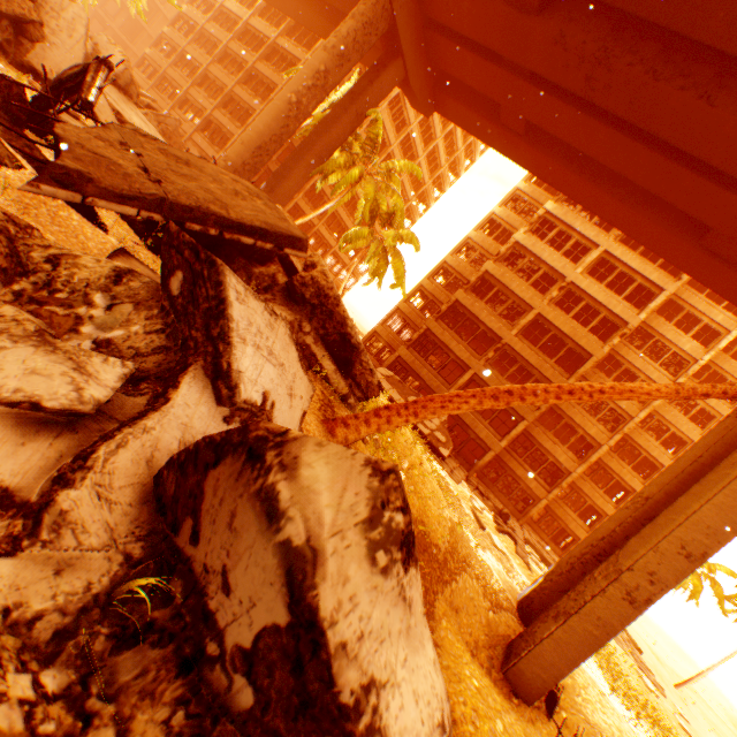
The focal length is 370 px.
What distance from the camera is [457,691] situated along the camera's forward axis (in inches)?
347

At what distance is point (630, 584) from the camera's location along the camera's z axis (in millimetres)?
10617

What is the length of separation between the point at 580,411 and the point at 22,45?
112ft

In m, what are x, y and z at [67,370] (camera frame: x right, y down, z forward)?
(-1.60, 0.01, 1.95)

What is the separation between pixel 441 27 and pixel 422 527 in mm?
24127

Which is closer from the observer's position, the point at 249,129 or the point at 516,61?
the point at 516,61

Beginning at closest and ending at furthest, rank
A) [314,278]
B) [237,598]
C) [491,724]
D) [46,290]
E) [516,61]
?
[237,598] → [46,290] → [314,278] → [491,724] → [516,61]

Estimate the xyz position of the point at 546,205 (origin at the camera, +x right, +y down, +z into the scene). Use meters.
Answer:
(12.98, -11.89, 26.89)

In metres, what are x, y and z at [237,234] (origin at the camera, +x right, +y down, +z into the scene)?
(-1.99, -2.04, 5.61)

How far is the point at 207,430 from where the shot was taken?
262 centimetres

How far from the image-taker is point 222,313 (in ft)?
9.16

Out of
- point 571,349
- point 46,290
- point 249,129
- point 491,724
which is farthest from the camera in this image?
point 571,349

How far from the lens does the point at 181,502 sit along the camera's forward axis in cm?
189

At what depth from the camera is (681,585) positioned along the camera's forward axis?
3384cm

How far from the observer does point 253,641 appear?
1.58m

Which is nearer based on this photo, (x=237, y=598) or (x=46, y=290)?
(x=237, y=598)

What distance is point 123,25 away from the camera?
4681cm

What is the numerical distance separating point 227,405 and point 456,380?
2511 cm

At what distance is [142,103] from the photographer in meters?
23.0

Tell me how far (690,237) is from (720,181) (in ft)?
11.9

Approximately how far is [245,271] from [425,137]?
44.6 m

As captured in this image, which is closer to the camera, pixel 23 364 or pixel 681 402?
pixel 23 364

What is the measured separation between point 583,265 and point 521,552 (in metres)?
19.0
